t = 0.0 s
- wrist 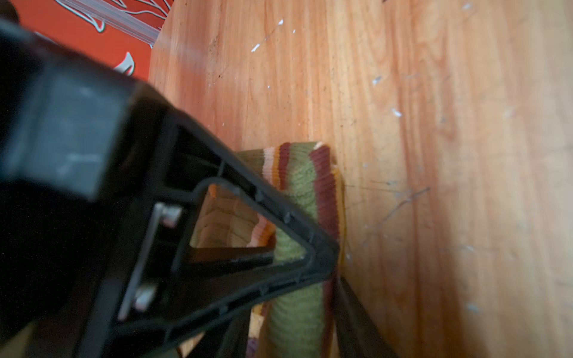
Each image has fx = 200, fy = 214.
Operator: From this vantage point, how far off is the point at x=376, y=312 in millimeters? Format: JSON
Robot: {"result_mm": 84}
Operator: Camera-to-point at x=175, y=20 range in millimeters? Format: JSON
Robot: {"result_mm": 413}
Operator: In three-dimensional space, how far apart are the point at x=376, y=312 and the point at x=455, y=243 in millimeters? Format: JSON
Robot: {"result_mm": 41}
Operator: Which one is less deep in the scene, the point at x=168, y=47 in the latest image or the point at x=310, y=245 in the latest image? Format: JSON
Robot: {"result": "point at x=310, y=245 in the latest image"}
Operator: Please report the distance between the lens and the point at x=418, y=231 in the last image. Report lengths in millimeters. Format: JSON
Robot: {"result_mm": 77}
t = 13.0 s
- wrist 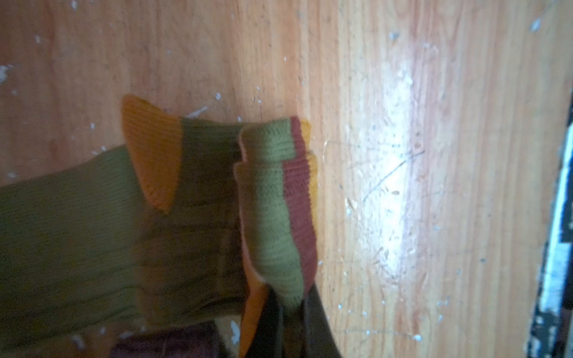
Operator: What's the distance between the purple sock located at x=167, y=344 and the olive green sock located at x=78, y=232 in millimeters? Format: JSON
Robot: {"result_mm": 78}
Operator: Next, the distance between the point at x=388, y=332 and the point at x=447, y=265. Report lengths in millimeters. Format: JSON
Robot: {"result_mm": 48}
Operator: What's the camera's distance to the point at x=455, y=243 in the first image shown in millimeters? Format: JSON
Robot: {"result_mm": 69}
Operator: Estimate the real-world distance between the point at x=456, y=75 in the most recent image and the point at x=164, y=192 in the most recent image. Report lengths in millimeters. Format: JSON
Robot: {"result_mm": 153}
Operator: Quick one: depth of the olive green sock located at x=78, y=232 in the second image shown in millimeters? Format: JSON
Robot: {"result_mm": 114}
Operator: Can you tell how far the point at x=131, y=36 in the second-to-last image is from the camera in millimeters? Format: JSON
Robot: {"result_mm": 588}
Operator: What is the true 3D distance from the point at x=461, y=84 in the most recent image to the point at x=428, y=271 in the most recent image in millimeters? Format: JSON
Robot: {"result_mm": 88}
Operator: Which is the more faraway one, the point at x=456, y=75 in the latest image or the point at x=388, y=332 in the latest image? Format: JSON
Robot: {"result": "point at x=388, y=332 in the latest image"}
